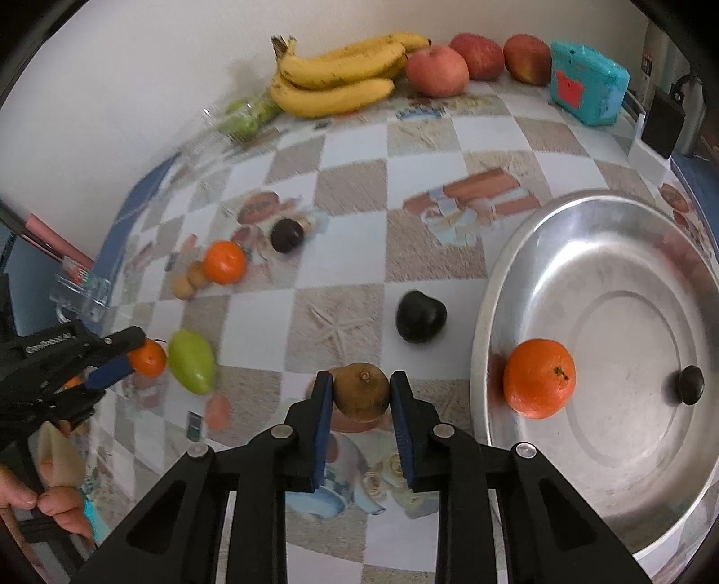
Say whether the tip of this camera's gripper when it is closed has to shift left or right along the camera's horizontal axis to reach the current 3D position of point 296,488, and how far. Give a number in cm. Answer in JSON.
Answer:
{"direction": "left", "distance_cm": 1.9}

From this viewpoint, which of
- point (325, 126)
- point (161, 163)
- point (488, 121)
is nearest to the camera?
point (488, 121)

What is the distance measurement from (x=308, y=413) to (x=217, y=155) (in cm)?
43.7

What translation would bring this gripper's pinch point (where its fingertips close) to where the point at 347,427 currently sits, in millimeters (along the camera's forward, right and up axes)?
(24, -8, -34)

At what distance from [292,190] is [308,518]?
0.273 metres

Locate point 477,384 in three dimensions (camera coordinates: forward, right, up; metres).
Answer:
(0.111, 0.053, -0.034)

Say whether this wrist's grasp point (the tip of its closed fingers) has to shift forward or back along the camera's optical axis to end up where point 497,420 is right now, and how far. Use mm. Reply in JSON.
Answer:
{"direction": "back", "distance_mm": 19}

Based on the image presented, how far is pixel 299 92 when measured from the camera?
0.267m

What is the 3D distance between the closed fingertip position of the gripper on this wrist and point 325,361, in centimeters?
5.0

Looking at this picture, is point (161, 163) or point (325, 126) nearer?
point (325, 126)

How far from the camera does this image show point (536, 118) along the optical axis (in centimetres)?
19.2

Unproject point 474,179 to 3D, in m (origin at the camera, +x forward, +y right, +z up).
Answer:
(0.186, 0.091, 0.102)

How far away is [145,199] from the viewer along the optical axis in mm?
421

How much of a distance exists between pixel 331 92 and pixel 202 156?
273mm

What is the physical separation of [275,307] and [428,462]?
16.2 centimetres

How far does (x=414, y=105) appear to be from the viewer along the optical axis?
0.244 metres

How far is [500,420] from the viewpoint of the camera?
113mm

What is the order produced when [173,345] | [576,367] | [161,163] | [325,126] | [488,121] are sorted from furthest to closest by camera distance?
[161,163] → [325,126] → [488,121] → [173,345] → [576,367]

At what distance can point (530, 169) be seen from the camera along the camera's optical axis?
0.569 feet

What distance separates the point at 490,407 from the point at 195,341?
0.639 ft

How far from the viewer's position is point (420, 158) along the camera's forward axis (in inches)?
8.23

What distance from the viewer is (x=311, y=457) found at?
0.072m

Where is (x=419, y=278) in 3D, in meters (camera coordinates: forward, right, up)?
(0.174, 0.039, 0.019)

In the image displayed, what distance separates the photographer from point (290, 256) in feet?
0.703

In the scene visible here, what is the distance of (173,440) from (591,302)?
346mm

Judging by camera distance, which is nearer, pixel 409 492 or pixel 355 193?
pixel 409 492

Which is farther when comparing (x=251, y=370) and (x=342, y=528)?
(x=251, y=370)
